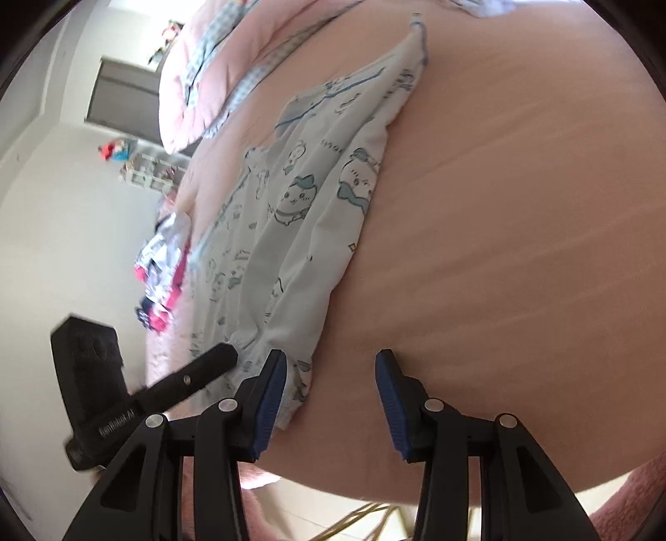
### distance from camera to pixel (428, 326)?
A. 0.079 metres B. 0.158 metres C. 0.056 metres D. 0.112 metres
D

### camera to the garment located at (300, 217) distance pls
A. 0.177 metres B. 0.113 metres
A

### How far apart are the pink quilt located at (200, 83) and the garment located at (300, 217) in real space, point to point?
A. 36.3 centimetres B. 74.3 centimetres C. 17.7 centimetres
B

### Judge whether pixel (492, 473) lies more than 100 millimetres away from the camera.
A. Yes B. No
B

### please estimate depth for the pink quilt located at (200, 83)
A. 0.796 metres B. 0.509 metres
B

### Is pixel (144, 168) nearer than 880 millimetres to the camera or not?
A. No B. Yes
A

